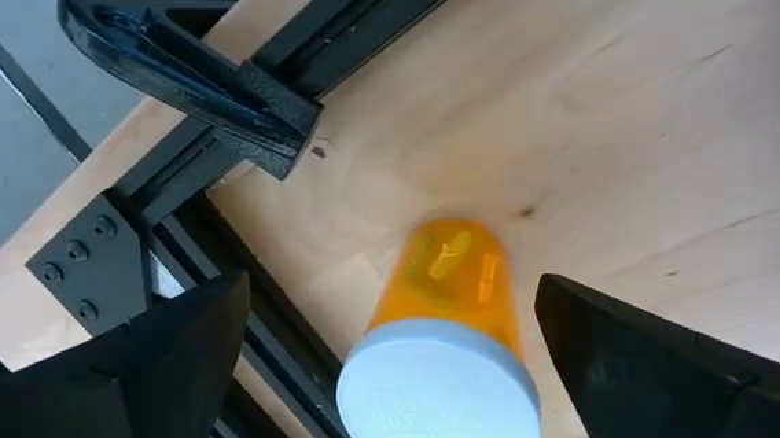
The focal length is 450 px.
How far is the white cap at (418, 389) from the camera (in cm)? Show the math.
Actual size: about 4.3 cm
Edge pixels: (338, 389), (534, 389)
Size in pixels = 534 - 338 = 196 px
Distance from the camera = focal length * actual size / size in pixels = 450 * 4.3 / 196 = 9.9 cm
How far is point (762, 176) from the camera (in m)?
0.121
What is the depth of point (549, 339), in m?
0.100
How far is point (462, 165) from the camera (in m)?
0.141
